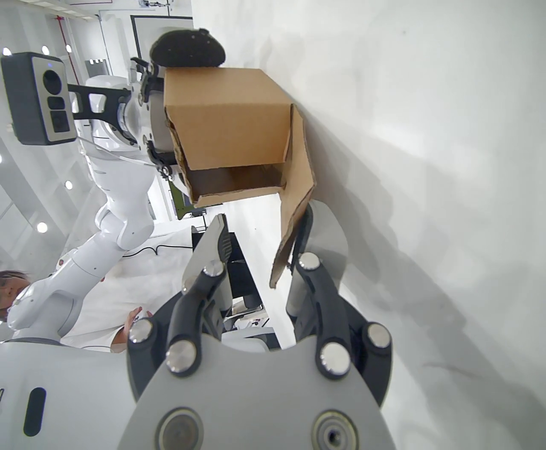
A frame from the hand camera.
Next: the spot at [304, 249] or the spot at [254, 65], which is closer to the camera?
The nearer one is the spot at [304, 249].
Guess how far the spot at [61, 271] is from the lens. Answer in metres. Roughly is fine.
Approximately 0.44 m.
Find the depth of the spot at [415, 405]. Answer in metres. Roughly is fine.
Estimated at 0.09 m.
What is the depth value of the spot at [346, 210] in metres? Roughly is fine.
The depth is 0.11 m.
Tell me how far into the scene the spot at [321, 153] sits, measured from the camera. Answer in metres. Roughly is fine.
Somewhere near 0.12 m.
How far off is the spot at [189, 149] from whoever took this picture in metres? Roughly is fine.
It's roughly 0.13 m from the lens.
